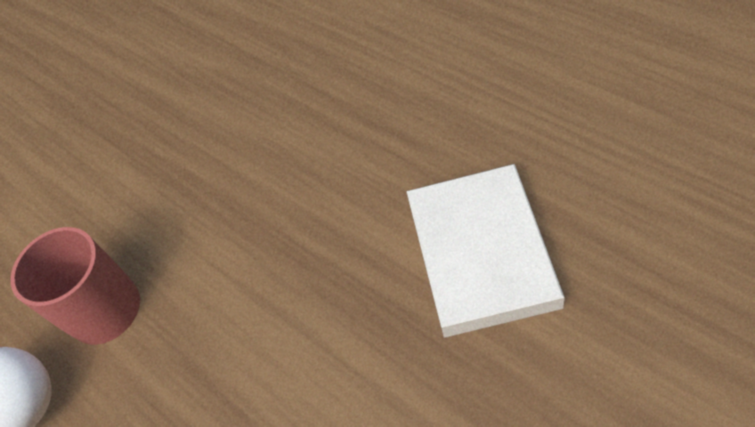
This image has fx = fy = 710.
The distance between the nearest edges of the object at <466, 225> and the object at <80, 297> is 13.2 centimetres.
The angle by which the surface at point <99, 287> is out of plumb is 0°.
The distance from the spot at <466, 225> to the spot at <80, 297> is 16.4 centimetres.
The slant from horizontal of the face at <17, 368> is 51°.
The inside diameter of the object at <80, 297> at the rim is 3.4 centimetres.
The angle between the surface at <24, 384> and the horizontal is 62°.
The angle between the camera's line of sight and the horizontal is 56°.
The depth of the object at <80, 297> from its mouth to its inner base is 4.0 centimetres.
